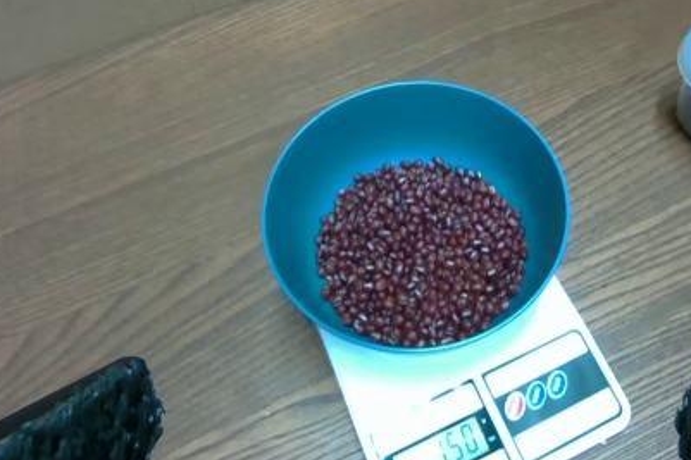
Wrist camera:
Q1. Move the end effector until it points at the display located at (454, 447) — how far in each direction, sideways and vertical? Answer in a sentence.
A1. Aiming the tool tip at the display located at (454, 447) without moving forward requires 1.4 cm right and 20.0 cm down.

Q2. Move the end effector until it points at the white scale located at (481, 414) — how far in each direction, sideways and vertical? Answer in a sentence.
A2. Aiming the tool tip at the white scale without moving forward requires 3.0 cm right and 18.9 cm down.

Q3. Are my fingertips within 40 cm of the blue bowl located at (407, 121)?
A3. yes

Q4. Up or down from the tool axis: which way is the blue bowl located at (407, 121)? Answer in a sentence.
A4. To aim directly at the blue bowl located at (407, 121), the end effector must shift, in its own frame, down.

